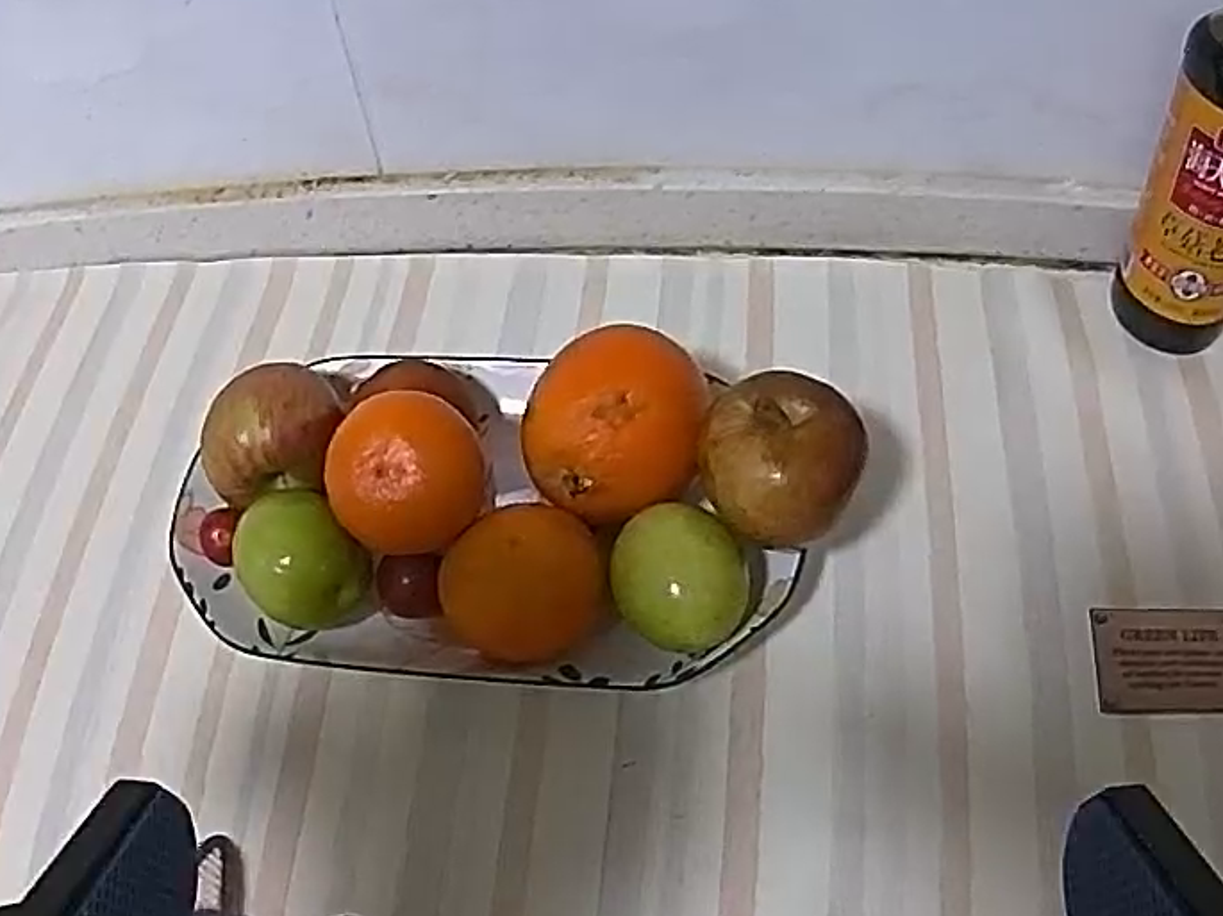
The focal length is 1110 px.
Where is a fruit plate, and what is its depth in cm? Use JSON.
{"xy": [381, 643], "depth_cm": 44.1}
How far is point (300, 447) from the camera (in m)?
0.443
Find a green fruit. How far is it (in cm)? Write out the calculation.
Pixel: (679, 563)
Opposite edges: (626, 524), (732, 631)
Span in the image = sqrt((732 - 626)**2 + (631 - 524)**2) = 151 px
Real span ~ 5.5 cm
Distance = focal length * real span / span in the image = 1110 * 5.5 / 151 = 40.4 cm
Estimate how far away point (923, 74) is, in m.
0.477
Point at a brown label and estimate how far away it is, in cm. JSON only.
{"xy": [1164, 659], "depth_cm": 42.4}
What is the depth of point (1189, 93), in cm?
41.0
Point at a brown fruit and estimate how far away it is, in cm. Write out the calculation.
Pixel: (788, 450)
Opposite edges: (744, 538), (813, 379)
Span in the image = sqrt((813 - 744)**2 + (538 - 379)**2) = 173 px
Real span ~ 6.4 cm
Distance = focal length * real span / span in the image = 1110 * 6.4 / 173 = 41.1 cm
